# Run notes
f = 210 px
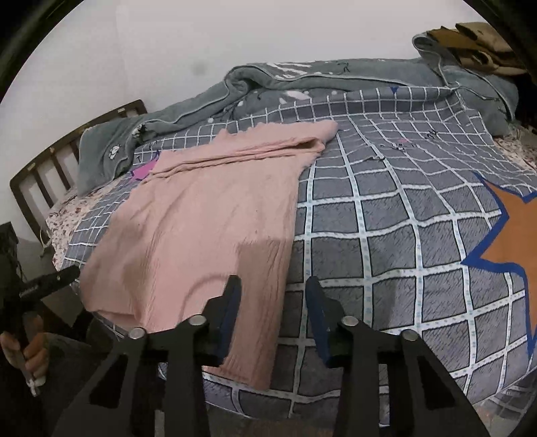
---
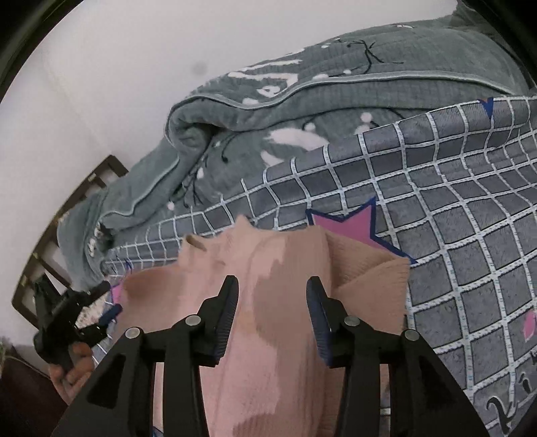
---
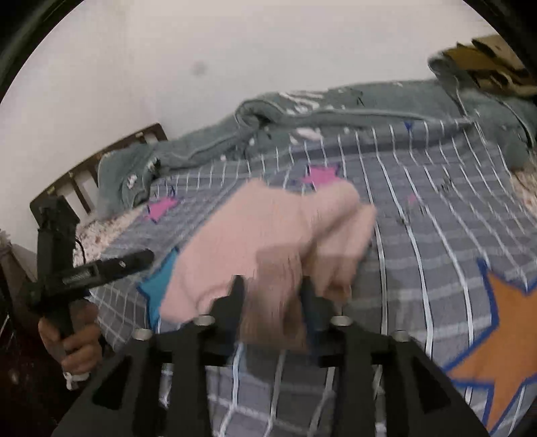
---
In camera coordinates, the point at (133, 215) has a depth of 663 millimeters.
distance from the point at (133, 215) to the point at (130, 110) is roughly 812 millimeters
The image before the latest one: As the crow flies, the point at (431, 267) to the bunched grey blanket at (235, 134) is 304 millimeters.
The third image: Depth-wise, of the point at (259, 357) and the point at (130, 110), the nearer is the point at (259, 357).
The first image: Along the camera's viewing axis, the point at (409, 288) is 109 millimeters out.
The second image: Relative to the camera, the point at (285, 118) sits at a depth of 252 millimeters.
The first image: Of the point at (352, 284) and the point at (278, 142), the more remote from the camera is the point at (278, 142).
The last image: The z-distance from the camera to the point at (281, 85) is 762 millimeters.
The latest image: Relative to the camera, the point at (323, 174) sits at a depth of 420 millimeters.
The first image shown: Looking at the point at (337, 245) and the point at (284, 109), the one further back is the point at (284, 109).
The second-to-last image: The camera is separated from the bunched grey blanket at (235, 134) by 293 millimeters.
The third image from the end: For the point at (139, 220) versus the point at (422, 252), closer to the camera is the point at (422, 252).
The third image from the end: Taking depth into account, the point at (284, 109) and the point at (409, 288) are 497 millimeters apart.
